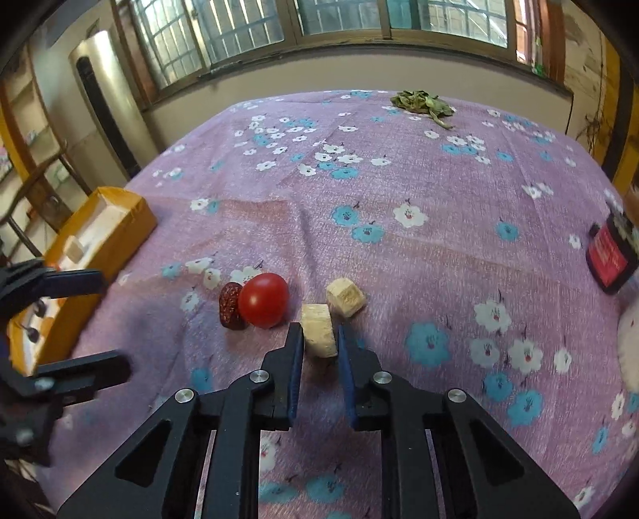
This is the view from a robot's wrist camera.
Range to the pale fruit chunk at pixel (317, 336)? 11.2 cm
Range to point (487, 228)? 15.9 cm
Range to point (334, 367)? 12.1 cm
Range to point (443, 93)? 76.9 cm
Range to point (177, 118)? 133.3 cm
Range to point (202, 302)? 16.3 cm
